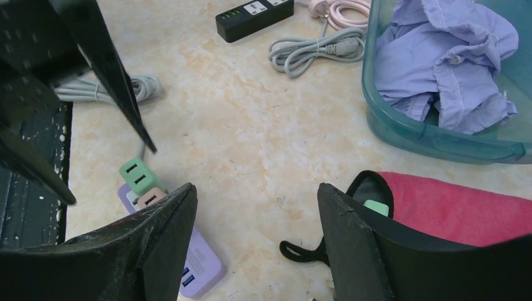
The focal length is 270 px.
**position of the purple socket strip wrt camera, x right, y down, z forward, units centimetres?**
(-6.4, 12.2, 27.7)

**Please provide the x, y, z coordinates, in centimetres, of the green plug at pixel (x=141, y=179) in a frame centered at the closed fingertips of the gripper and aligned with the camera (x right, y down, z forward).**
(-12.7, 0.7, 13.4)

